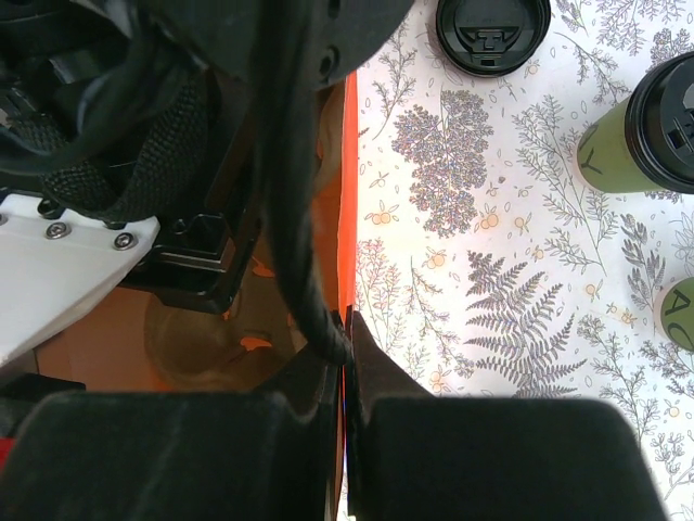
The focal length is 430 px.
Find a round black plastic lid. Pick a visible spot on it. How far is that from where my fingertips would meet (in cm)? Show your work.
Where the fingertips would meet: pixel (343, 320), depth ≈ 14.9 cm
Round black plastic lid: pixel (490, 37), depth ≈ 36.1 cm
Ahead = object depth - fingertip depth = 36.1 - 14.9 = 21.2 cm
Right of the fingertips ≈ 12.4 cm
Down from the fingertips ≈ -21.4 cm
Straight-line distance = sqrt(ahead^2 + right^2 + down^2) = sqrt(21.2^2 + 12.4^2 + (-21.4)^2) = 32.6 cm
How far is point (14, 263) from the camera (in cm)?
10.6
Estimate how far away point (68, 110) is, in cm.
9.8
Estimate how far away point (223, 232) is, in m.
0.12
